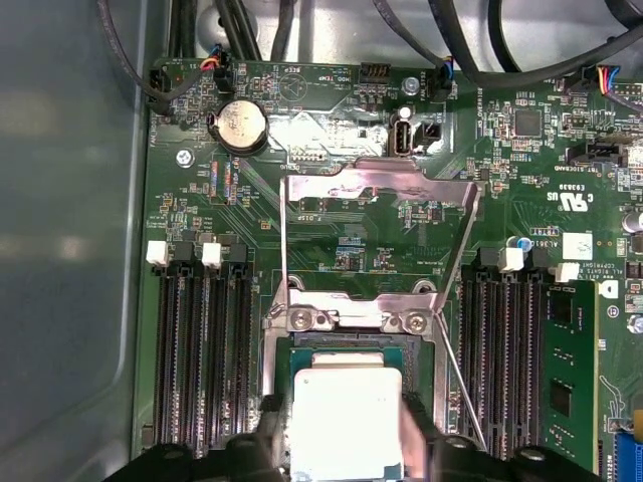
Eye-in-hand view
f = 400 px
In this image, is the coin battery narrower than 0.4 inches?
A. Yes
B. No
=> B
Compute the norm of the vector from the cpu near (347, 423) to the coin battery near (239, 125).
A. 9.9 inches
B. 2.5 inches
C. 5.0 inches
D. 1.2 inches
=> C
